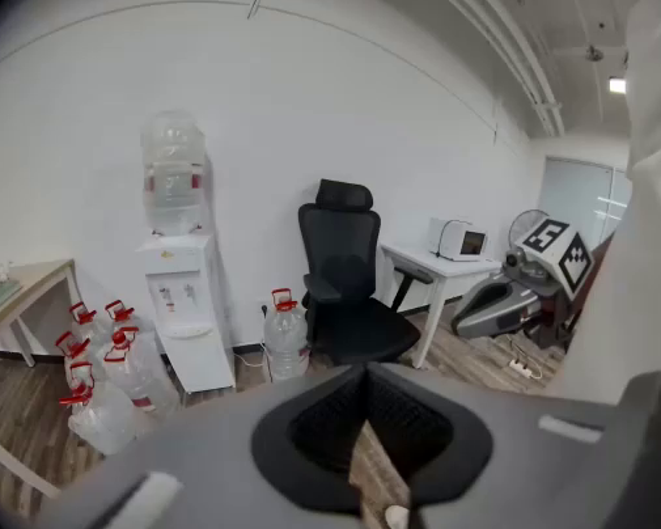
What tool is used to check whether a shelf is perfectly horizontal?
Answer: A spirit level
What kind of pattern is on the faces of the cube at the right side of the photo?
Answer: Black and white square markers
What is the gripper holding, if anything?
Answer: The gripper doesn't appear to be holding anything.
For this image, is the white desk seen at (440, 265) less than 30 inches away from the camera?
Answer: nope
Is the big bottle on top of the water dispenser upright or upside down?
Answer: It is upside down, with its neck pointing into the dispenser.
